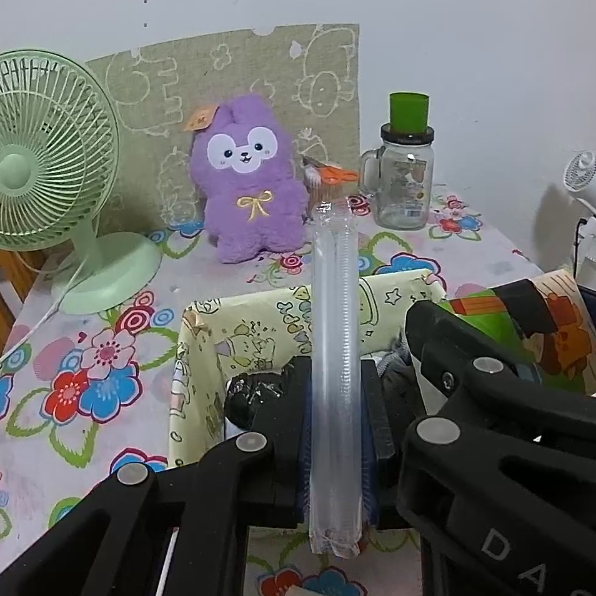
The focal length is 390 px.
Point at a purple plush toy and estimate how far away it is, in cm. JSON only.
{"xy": [240, 157], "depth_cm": 45.5}
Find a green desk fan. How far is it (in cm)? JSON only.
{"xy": [25, 140], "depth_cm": 25.1}
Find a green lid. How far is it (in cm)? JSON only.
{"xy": [407, 107], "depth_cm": 44.4}
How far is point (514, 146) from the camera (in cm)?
67.0
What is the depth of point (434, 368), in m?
0.097
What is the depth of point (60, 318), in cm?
40.1
